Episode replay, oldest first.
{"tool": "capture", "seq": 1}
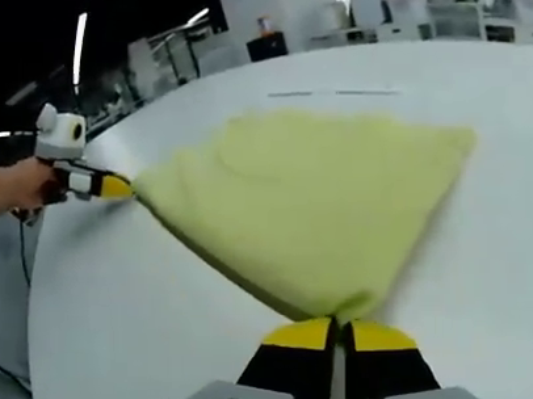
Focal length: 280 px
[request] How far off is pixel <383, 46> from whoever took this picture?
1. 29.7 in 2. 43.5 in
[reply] 1.
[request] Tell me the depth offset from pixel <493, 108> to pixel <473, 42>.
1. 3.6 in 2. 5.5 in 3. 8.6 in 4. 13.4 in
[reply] 4.
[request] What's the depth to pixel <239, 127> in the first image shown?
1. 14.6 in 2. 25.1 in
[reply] 1.
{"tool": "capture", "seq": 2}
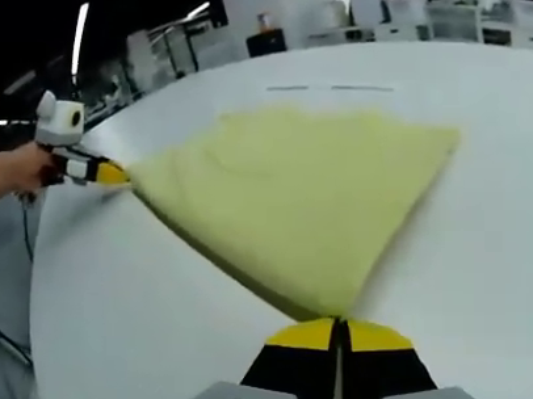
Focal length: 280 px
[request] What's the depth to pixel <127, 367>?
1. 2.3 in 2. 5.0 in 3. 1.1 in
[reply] 2.
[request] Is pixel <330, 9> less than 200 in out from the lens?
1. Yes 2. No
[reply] 1.
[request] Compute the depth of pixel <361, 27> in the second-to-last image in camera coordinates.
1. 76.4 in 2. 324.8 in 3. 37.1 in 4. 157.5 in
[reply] 1.
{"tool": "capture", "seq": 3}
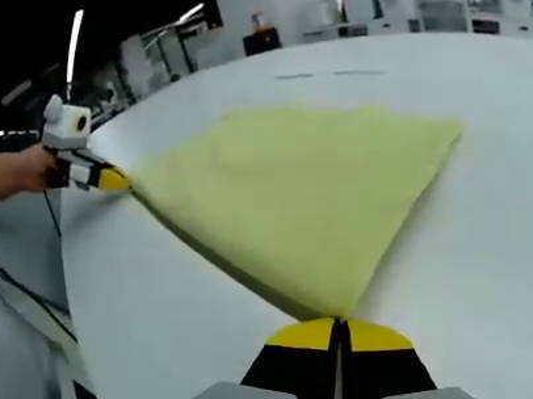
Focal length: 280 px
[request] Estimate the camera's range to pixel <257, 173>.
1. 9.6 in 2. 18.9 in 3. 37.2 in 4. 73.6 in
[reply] 1.
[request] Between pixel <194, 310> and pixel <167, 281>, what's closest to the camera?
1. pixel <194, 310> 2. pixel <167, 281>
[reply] 1.
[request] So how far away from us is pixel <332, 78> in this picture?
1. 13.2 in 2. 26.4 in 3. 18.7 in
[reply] 3.
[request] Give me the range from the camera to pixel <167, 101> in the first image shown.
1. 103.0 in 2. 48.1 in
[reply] 2.
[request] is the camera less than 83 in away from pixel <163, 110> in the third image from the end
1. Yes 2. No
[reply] 1.
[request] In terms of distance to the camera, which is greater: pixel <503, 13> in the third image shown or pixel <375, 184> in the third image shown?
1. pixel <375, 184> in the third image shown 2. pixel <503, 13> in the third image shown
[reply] 2.
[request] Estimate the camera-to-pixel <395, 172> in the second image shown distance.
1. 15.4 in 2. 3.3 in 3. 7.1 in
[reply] 3.
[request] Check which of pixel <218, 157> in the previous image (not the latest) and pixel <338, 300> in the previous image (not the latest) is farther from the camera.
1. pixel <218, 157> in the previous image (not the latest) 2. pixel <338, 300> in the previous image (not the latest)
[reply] 1.
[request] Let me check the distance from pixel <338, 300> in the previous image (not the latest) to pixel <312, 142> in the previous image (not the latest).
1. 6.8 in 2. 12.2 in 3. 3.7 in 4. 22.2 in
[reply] 1.
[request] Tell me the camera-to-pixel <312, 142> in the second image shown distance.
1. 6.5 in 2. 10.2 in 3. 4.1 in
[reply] 2.
